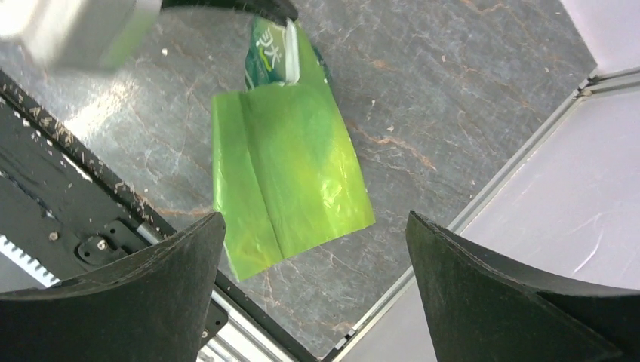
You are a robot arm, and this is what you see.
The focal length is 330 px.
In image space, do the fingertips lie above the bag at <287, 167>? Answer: No
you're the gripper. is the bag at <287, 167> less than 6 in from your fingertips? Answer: Yes
